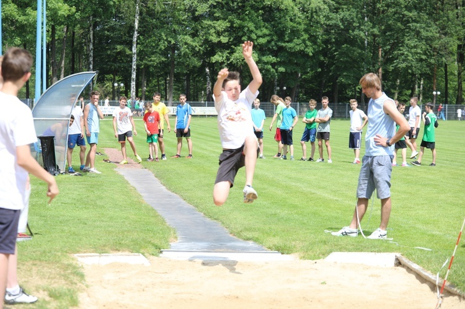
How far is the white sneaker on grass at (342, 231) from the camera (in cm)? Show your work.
Endpoints: (331, 232), (357, 234)
Physical size ≈ 39.2 cm
Apparent size = √((357 - 331)² + (234 - 232)²) = 26 px
Focal length ≈ 610 px
Distance = focal length · physical size / apparent size = 610 · 39.2 / 26 = 919.7 cm
